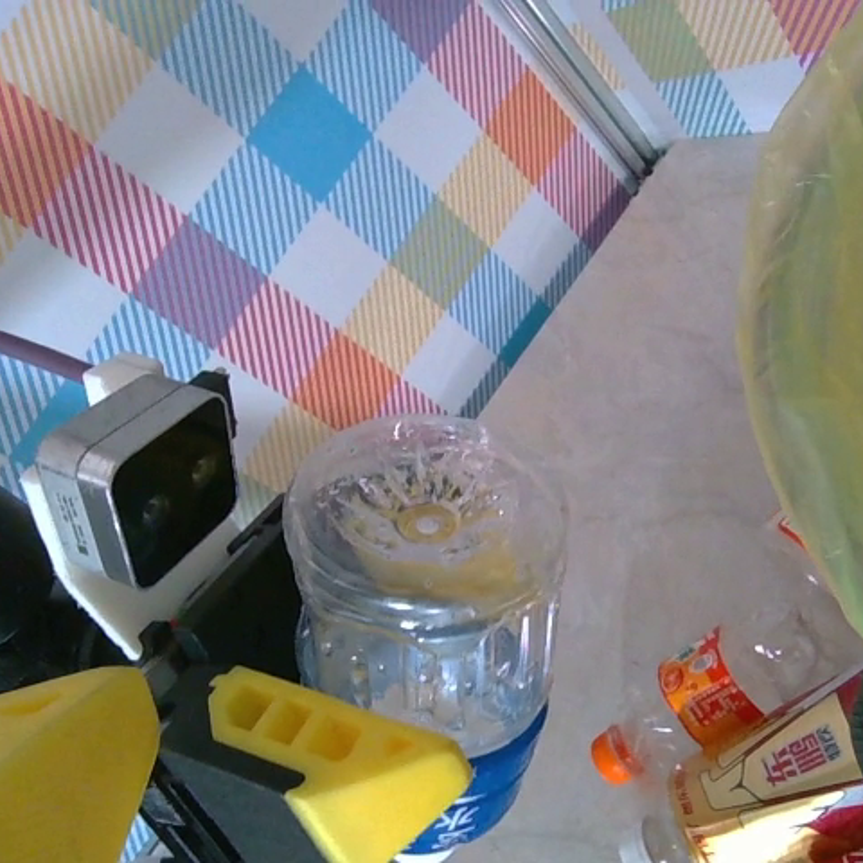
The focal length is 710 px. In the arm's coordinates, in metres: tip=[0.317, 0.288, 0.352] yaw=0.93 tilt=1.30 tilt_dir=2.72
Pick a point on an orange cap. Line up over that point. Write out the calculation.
Orange cap: at (613, 756)
Where the gripper would land: right of the image
Gap right in the image: about -0.167 m
Gap up in the image: about 0.114 m
Image right, in the arm's axes = (cos(yaw), sin(yaw)) = (cos(0.93), sin(0.93)) = (0.598, 0.802)
Image up, in the arm's axes = (-sin(yaw), cos(yaw)) = (-0.802, 0.598)
Move = gap right * image right + gap up * image up = -0.167 * (0.598, 0.802) + 0.114 * (-0.802, 0.598) = (-0.191, -0.066) m
Target = tip + move = (0.317, 0.288) + (-0.191, -0.066) = (0.126, 0.222) m
Distance to move = sqrt((-0.191)^2 + (-0.066)^2) = 0.202 m
Already lined up (within 0.02 m)? 0.202 >= 0.02, so no
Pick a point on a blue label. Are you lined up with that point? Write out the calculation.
Blue label: at (498, 781)
Where the gripper would land: right of the image
Gap right in the image: about -0.069 m
Gap up in the image: about 0.024 m
Image right, in the arm's axes = (cos(yaw), sin(yaw)) = (cos(0.93), sin(0.93)) = (0.598, 0.802)
Image up, in the arm's axes = (-sin(yaw), cos(yaw)) = (-0.802, 0.598)
Move = gap right * image right + gap up * image up = -0.069 * (0.598, 0.802) + 0.024 * (-0.802, 0.598) = (-0.061, -0.041) m
Target = tip + move = (0.317, 0.288) + (-0.061, -0.041) = (0.256, 0.247) m
Distance to move = sqrt((-0.061)^2 + (-0.041)^2) = 0.073 m
Lined up (within 0.02 m)? 0.073 >= 0.02, so no
